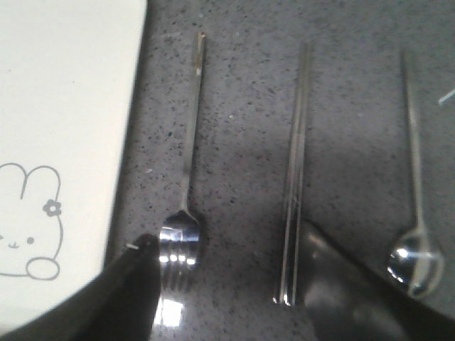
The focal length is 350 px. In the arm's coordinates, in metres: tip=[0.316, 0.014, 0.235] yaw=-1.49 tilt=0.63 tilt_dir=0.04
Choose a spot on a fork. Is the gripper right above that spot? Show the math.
Fork: at (185, 177)
Spot straight below the gripper: (228, 258)
Gap right in the image ≈ -0.030 m
Gap up in the image ≈ 0.056 m
Image right, in the arm's axes = (cos(yaw), sin(yaw)) = (cos(-1.49), sin(-1.49)) = (0.081, -0.997)
Image up, in the arm's axes = (-sin(yaw), cos(yaw)) = (0.997, 0.081)
Move = gap right * image right + gap up * image up = -0.030 * (0.081, -0.997) + 0.056 * (0.997, 0.081) = (0.053, 0.034) m
New position = tip + move = (0.316, 0.014) + (0.053, 0.034) = (0.369, 0.048) m
Distance to move = sqrt(0.053^2 + 0.034^2) = 0.063 m
Lined up (within 0.02 m)? 0.063 >= 0.02, so no
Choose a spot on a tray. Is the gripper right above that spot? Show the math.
Tray: at (64, 107)
Spot straight below the gripper: (228, 258)
Gap right in the image ≈ -0.115 m
Gap up in the image ≈ 0.106 m
Image right, in the arm's axes = (cos(yaw), sin(yaw)) = (cos(-1.49), sin(-1.49)) = (0.081, -0.997)
Image up, in the arm's axes = (-sin(yaw), cos(yaw)) = (0.997, 0.081)
Move = gap right * image right + gap up * image up = -0.115 * (0.081, -0.997) + 0.106 * (0.997, 0.081) = (0.096, 0.123) m
New position = tip + move = (0.316, 0.014) + (0.096, 0.123) = (0.412, 0.137) m
Distance to move = sqrt(0.096^2 + 0.123^2) = 0.156 m
Lined up (within 0.02 m)? 0.156 >= 0.02, so no
